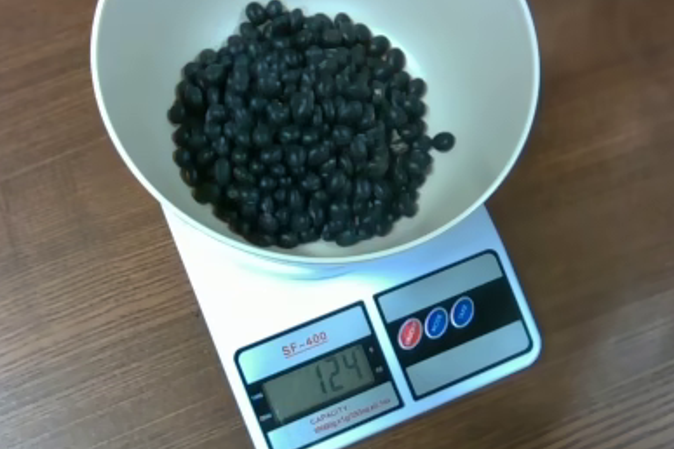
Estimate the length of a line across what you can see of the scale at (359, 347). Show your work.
Physical size ≈ 15.0 cm
Edge pixels: (216, 347), (497, 235)
Size in pixels = √((497 - 216)² + (347 - 235)²) = 302 px
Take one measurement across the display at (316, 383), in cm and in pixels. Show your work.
Physical size ≈ 5.2 cm
Edge pixels: (269, 405), (368, 361)
Size in pixels = √((368 - 269)² + (405 - 361)²) = 108 px
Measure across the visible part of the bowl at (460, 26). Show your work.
Physical size ≈ 15.4 cm
Edge pixels: (105, 124), (530, 124)
Size in pixels = 530 - 105 = 425 px
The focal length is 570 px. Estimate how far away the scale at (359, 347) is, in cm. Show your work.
Depth = focal length × physical size / size in pixels = 570 × 15.0 / 302 = 28.3 cm
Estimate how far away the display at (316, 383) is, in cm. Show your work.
Depth = focal length × physical size / size in pixels = 570 × 5.2 / 108 = 27.4 cm
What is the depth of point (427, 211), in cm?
25.0
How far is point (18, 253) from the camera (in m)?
0.29
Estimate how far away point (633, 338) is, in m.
0.30
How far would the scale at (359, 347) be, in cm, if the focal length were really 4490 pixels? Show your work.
Depth = focal length × physical size / size in pixels = 4490 × 15.0 / 302 = 223.0 cm
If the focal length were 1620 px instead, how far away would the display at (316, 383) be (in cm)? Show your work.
Depth = focal length × physical size / size in pixels = 1620 × 5.2 / 108 = 78.0 cm
